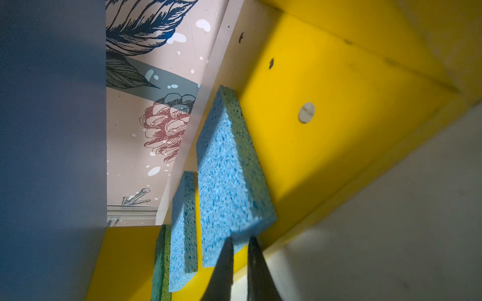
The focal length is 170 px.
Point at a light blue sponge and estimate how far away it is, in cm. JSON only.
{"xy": [236, 208], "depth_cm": 9.3}
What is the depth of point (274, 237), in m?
0.087
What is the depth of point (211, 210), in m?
0.120
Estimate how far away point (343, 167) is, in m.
0.062
